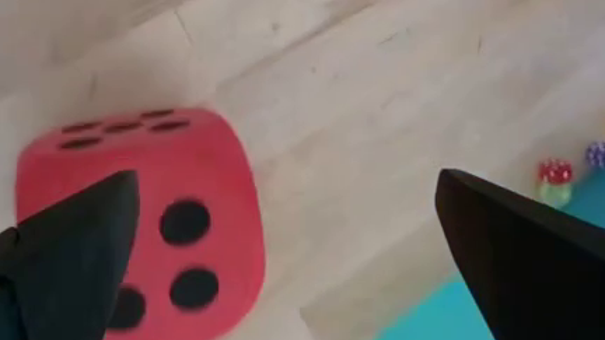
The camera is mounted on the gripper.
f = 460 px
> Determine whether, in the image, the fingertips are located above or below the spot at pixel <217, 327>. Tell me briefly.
The fingertips appear above the spot at pixel <217, 327> in the image.
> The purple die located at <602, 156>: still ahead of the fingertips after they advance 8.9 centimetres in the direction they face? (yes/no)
yes
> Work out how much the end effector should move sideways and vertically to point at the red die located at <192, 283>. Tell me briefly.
Shift 2.8 centimetres left and 5.7 centimetres down.
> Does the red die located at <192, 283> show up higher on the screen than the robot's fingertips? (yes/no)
No.
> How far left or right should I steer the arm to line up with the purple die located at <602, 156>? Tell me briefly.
24.7 centimetres right, more or less.
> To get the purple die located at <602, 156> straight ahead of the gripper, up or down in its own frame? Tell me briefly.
Move down.
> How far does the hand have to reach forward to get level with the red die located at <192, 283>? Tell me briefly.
3.3 centimetres along the approach axis.
